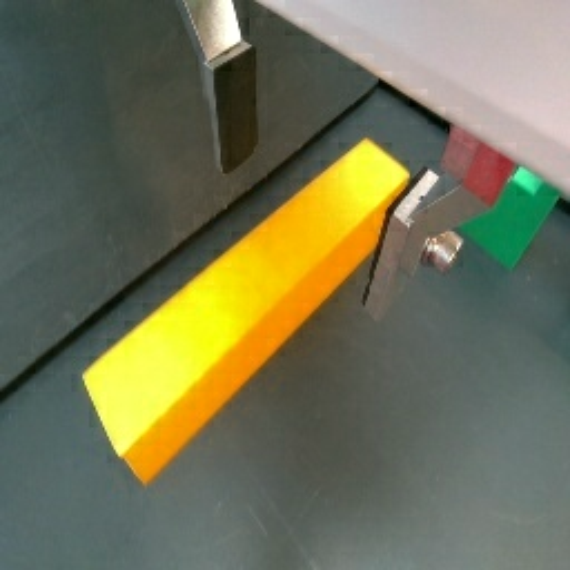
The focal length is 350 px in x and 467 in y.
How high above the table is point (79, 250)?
About 0.029 meters
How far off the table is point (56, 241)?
About 0.036 meters
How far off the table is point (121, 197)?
About 0.036 meters
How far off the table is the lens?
About 0.180 meters
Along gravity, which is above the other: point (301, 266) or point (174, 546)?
Point (301, 266)
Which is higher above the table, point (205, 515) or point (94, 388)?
Point (94, 388)
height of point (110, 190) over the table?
About 0.040 meters
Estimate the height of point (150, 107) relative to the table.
About 0.057 meters
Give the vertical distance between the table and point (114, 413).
About 0.036 meters
